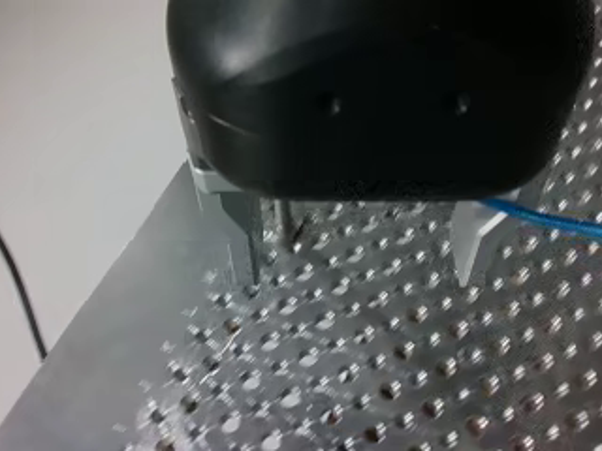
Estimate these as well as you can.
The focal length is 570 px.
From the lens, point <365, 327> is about 10.7 in away.
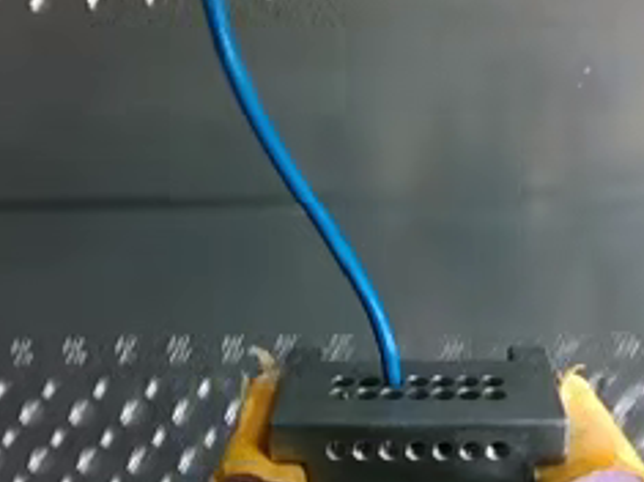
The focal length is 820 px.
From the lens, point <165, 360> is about 12.1 in away.
